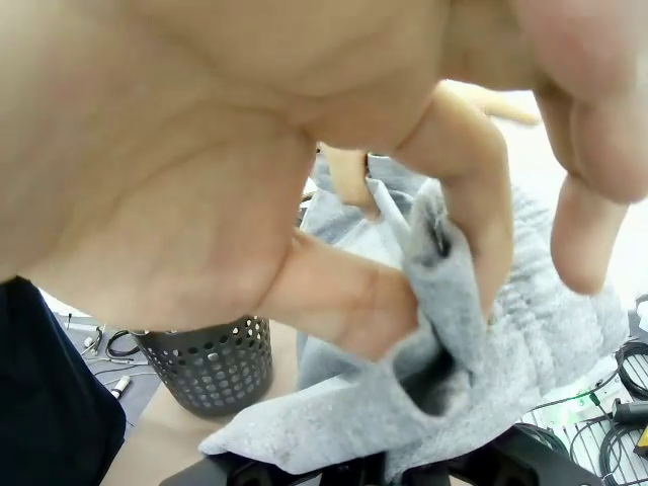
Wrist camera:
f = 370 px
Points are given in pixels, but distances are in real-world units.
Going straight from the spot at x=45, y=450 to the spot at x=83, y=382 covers 15.0 cm.
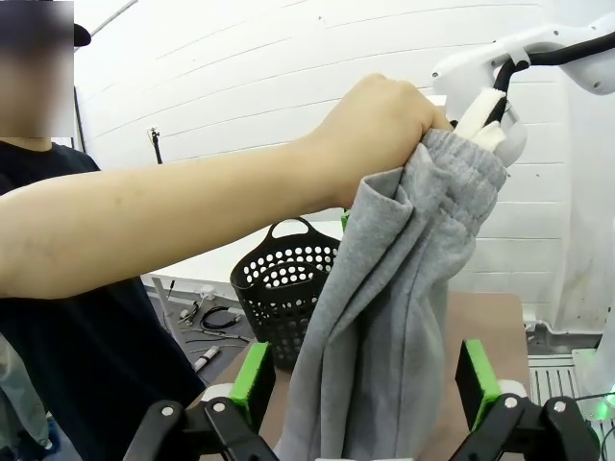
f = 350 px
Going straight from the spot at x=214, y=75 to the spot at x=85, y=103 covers 160.5 cm.
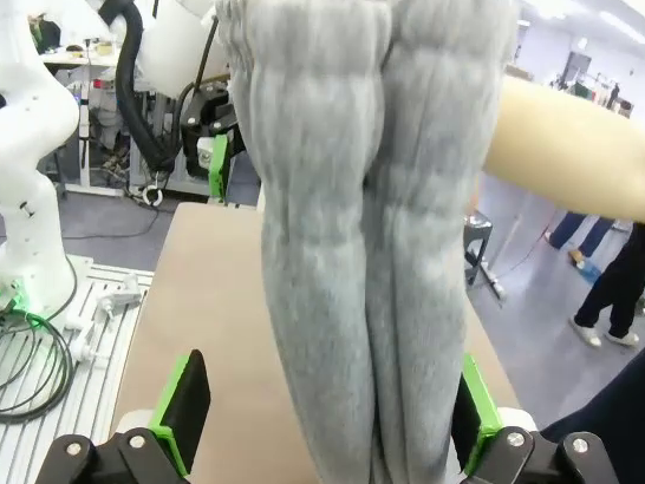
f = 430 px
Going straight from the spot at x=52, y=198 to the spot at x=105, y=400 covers 35.0 cm.
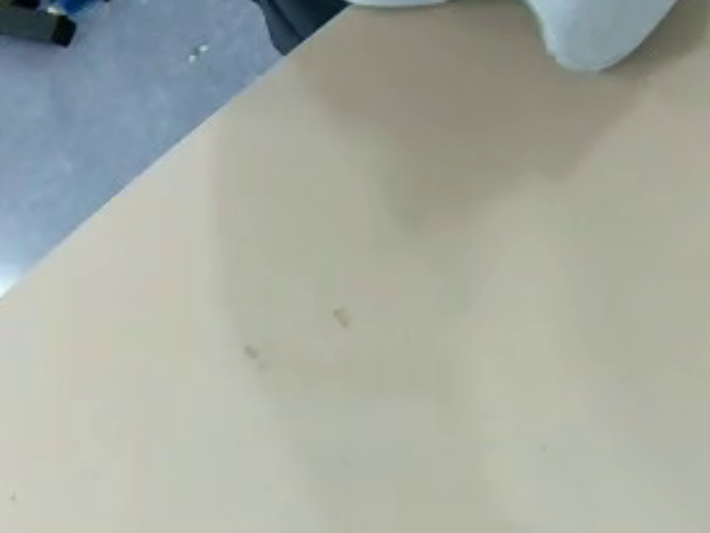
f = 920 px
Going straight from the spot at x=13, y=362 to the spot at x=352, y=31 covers 31.9 cm.
